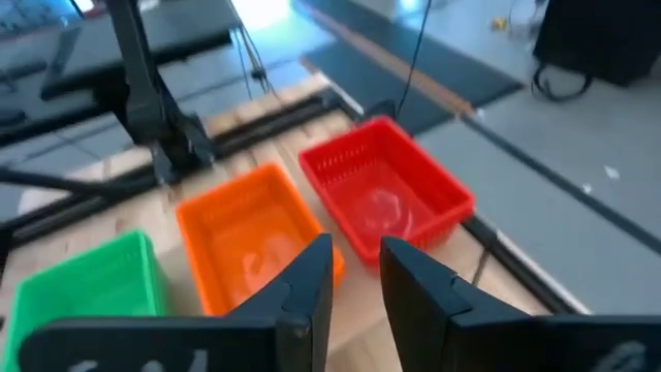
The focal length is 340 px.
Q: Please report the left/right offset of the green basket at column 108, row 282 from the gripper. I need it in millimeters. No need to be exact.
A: 233 to the left
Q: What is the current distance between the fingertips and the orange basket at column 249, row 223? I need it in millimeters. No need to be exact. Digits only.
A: 295
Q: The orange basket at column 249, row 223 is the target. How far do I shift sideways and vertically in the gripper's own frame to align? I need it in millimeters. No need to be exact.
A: 101 to the left, 118 down
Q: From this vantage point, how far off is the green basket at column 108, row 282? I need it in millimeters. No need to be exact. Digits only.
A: 337
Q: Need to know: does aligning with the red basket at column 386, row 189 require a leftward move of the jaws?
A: nope
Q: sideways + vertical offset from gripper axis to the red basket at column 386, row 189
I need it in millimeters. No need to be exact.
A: 60 to the right, 87 down
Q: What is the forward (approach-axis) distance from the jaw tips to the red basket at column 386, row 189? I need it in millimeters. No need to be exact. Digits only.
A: 278
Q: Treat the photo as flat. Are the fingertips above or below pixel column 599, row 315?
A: above
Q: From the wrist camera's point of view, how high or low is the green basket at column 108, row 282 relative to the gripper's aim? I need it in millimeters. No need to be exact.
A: 153 down
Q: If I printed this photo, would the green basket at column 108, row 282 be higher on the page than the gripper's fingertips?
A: nope
